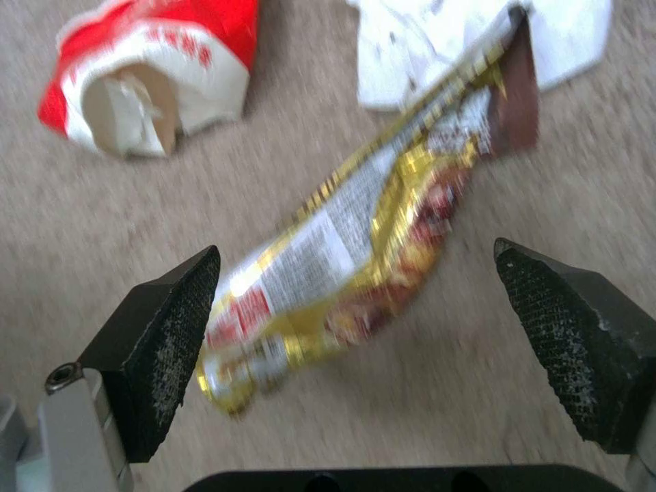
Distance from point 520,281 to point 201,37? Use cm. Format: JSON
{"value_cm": 18.2}
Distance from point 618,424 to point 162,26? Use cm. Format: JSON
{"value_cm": 22.8}
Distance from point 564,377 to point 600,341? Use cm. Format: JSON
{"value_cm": 1.6}
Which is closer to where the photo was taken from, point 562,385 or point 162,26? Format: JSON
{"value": "point 562,385"}
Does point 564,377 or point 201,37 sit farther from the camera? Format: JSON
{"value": "point 201,37"}
